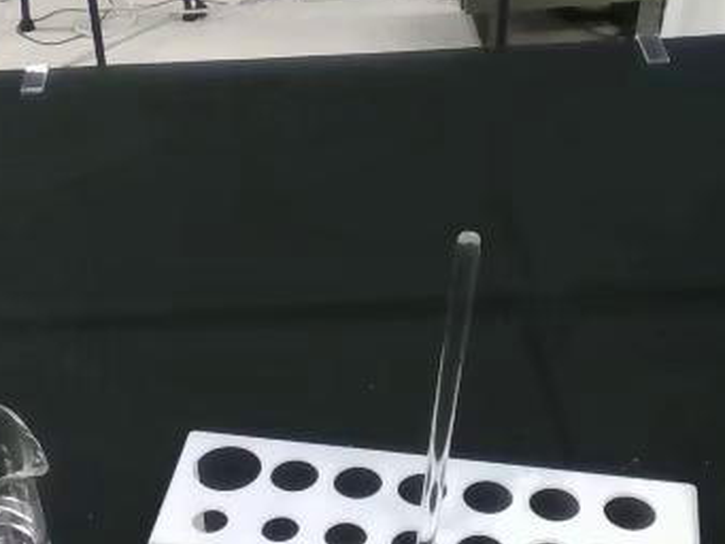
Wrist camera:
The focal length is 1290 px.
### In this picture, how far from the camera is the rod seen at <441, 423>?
48.6 cm

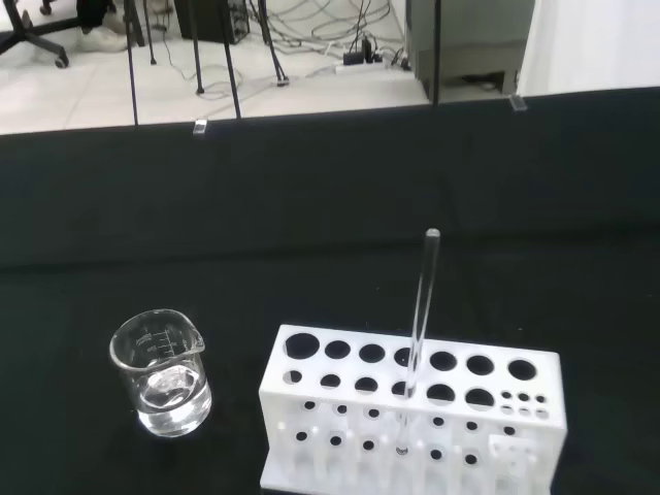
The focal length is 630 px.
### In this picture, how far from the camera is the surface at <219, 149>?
93.0 cm

